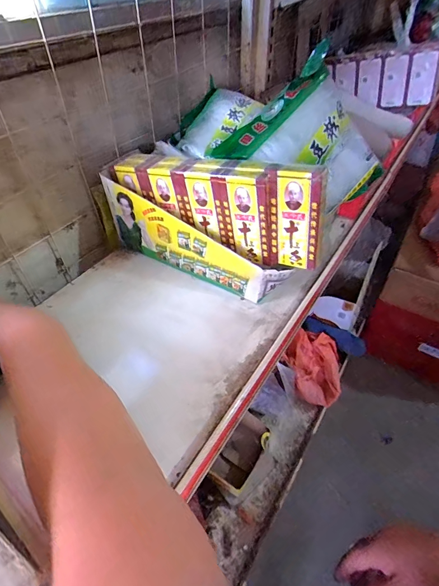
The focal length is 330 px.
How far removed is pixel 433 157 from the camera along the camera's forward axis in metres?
1.188

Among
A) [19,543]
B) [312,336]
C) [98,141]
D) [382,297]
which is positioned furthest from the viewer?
[382,297]

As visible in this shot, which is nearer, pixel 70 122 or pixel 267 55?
pixel 70 122

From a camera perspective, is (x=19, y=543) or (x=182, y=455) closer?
(x=19, y=543)

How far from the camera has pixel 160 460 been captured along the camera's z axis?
0.966 ft

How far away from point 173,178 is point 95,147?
130 mm

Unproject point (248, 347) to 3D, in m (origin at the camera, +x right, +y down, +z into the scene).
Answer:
(0.033, 0.061, 0.376)

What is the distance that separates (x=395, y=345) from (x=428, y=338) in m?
0.118

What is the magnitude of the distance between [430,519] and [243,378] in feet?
2.510

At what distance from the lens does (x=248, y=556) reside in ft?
1.863

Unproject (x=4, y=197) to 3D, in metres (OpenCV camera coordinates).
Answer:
(-0.251, -0.111, 0.387)

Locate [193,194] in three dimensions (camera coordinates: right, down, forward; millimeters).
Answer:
(-33, -123, 415)

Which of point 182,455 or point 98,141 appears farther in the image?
point 98,141

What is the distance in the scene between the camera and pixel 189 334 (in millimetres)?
388

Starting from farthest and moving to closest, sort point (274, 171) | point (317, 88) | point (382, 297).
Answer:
point (382, 297) → point (317, 88) → point (274, 171)

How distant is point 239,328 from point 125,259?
216 millimetres

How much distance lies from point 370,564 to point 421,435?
595 millimetres

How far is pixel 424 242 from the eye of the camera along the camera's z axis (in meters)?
0.800

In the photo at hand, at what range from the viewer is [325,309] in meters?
0.743

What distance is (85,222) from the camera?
1.619 feet

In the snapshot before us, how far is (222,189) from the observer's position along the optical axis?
390mm

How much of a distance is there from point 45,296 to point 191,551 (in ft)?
1.358

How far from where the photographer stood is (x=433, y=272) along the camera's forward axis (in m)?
0.720
